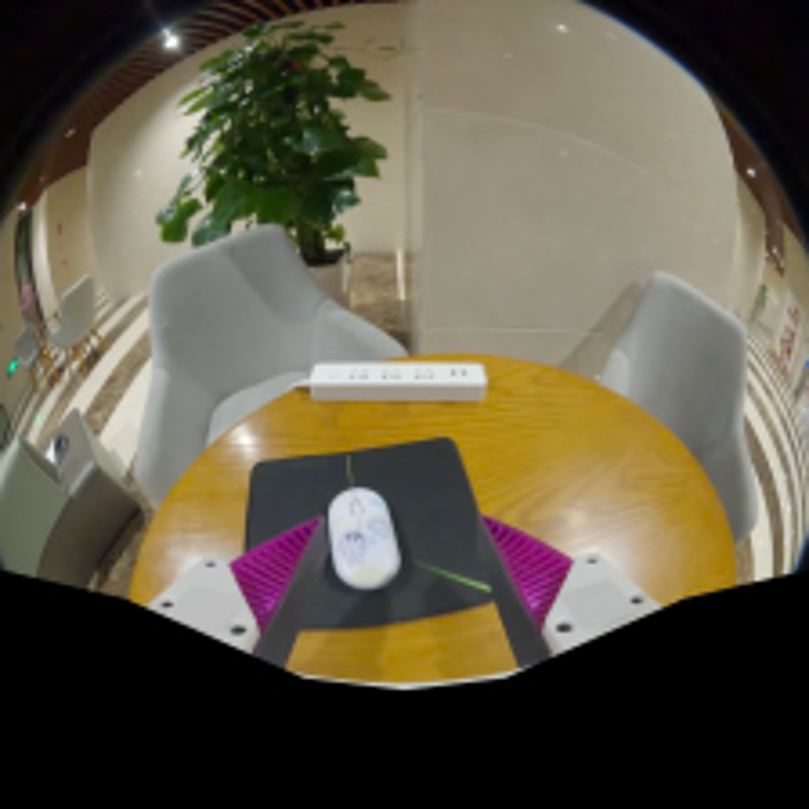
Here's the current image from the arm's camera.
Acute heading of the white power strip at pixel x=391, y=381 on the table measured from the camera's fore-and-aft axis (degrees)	89 degrees
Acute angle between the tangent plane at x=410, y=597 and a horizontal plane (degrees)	1 degree
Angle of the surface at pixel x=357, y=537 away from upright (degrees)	83 degrees
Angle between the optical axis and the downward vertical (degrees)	45 degrees
